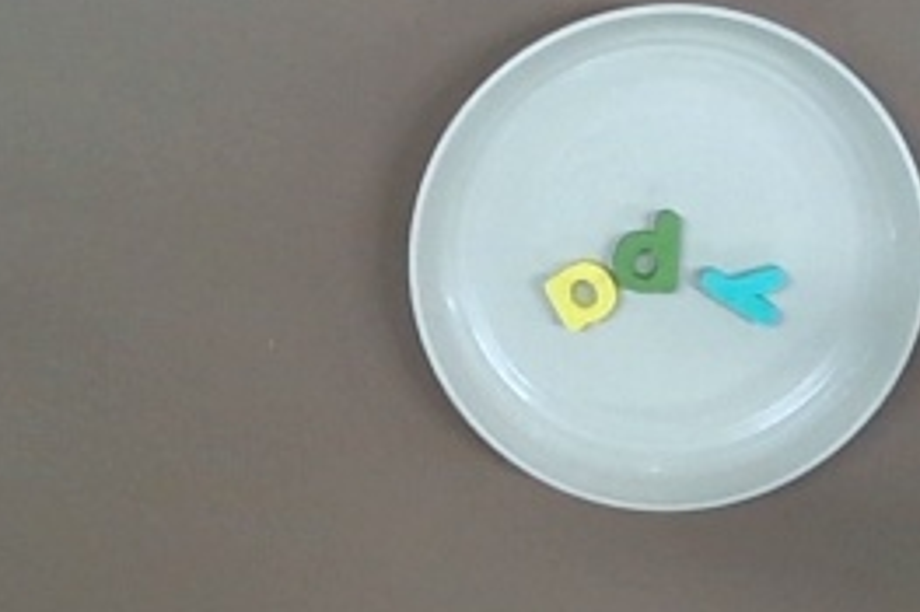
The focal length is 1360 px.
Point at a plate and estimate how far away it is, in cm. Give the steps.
Location: (701, 113)
Edges: (669, 5), (669, 508)
Size in pixels = 508 - 5 = 503 px
Real size: about 19.8 cm
Distance = focal length * real size / size in pixels = 1360 * 19.8 / 503 = 53.5 cm
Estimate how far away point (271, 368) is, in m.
0.549
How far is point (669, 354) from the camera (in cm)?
54.5
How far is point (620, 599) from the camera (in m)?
0.574
